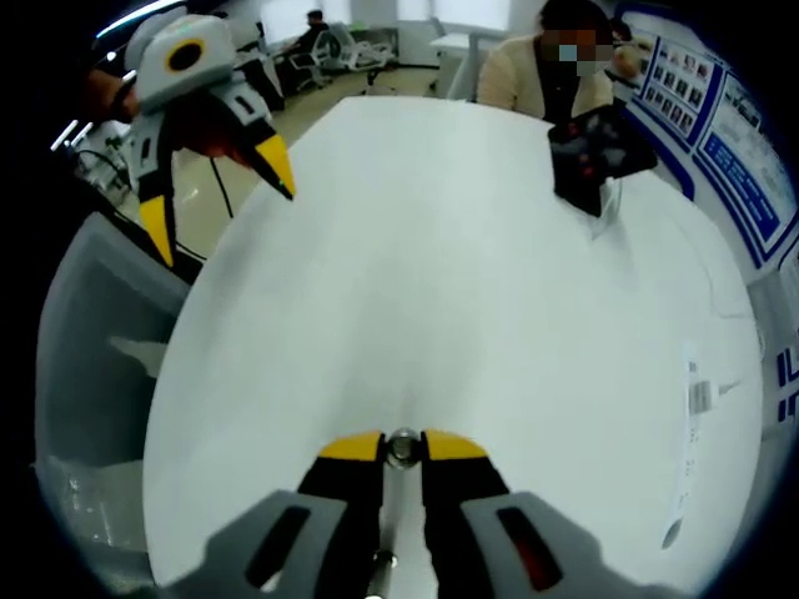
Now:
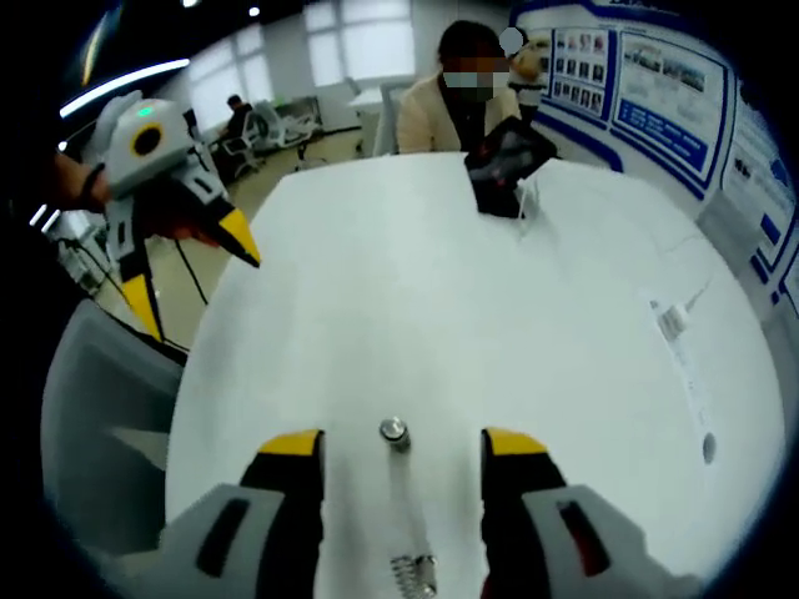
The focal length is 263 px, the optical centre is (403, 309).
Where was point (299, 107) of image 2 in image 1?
[376, 35]
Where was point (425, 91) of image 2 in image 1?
[517, 49]
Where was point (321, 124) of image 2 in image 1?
[397, 55]
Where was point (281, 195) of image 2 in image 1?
[337, 118]
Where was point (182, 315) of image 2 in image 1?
[216, 218]
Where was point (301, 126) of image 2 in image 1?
[376, 53]
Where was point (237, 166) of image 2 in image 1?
[301, 81]
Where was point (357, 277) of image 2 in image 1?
[402, 231]
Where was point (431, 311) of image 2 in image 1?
[475, 296]
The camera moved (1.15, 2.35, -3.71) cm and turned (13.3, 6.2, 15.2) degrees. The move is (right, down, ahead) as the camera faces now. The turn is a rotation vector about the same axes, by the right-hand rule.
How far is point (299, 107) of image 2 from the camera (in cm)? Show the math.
In image 1: (376, 35)
Lens distortion: too large to triangulate
Depth by eye: about 299.5 cm
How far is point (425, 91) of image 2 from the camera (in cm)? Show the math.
In image 1: (517, 49)
Lens distortion: too large to triangulate
Depth by eye: about 55.9 cm
